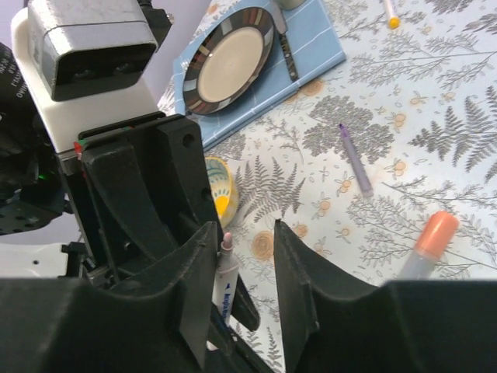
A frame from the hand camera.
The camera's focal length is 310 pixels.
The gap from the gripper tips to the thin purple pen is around 236 millimeters.
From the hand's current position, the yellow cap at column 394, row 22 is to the right.
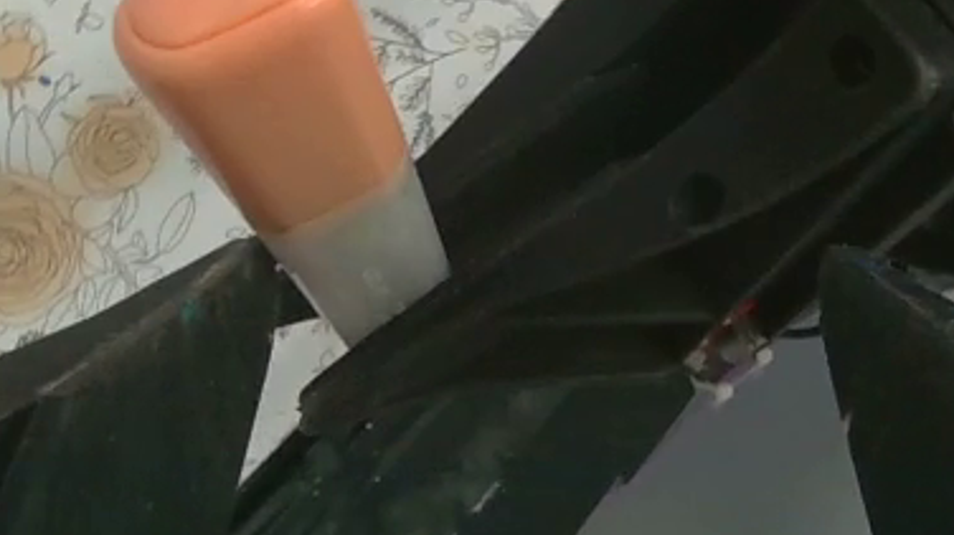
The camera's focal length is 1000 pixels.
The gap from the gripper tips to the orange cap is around 69 millimeters.
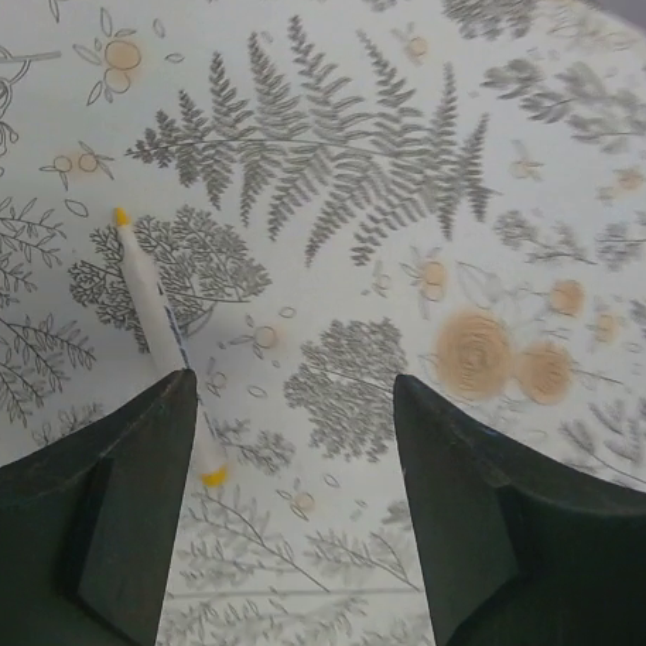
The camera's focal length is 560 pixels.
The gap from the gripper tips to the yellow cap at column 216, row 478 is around 84 millimeters.
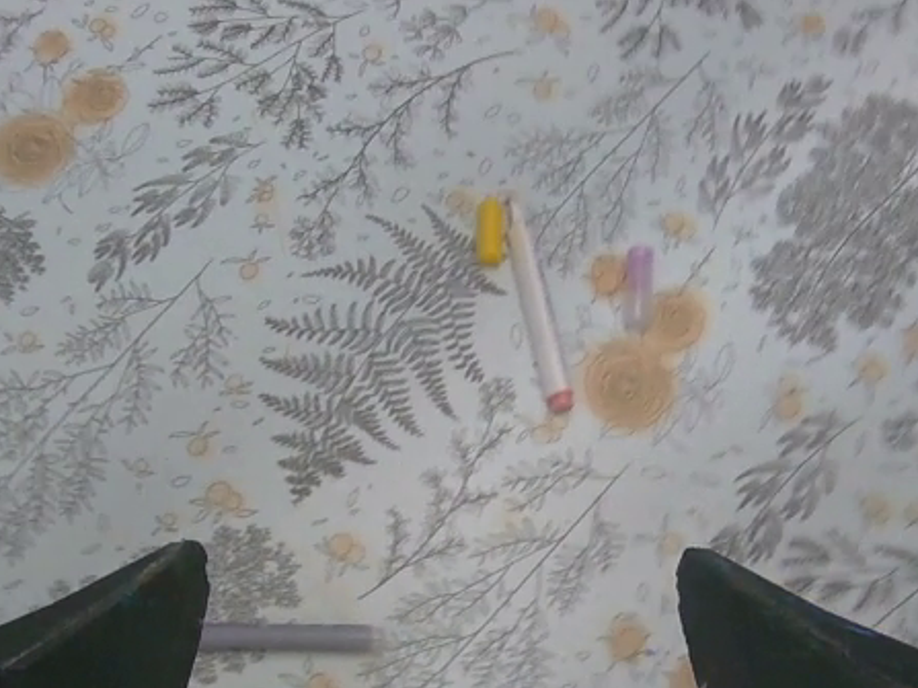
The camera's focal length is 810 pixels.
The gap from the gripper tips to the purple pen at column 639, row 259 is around 280 millimeters.
